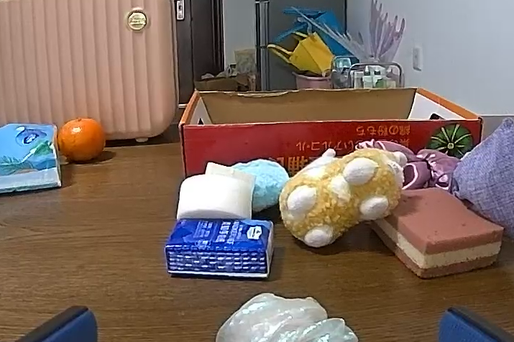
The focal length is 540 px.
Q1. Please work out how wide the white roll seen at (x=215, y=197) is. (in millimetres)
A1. 35 mm

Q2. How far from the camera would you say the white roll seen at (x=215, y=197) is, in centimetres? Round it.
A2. 42 cm

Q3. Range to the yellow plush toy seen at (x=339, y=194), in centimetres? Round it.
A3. 41 cm

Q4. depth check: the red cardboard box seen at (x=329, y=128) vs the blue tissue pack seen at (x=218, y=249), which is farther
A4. the red cardboard box

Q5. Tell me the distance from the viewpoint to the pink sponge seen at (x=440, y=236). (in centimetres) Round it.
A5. 38 cm

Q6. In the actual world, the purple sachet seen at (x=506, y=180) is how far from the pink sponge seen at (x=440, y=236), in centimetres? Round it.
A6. 6 cm

